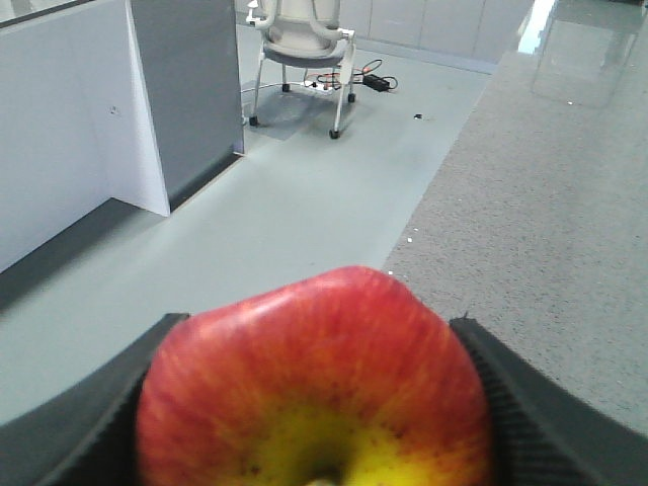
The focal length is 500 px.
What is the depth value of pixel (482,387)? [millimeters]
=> 94 millimeters.
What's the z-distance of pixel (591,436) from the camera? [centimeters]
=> 7.2 centimeters.
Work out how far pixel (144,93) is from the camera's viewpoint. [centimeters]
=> 184.2 centimeters.
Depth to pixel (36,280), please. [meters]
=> 1.848 meters.
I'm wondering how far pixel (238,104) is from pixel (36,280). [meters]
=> 1.177 meters.
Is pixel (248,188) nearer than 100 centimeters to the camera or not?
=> No.
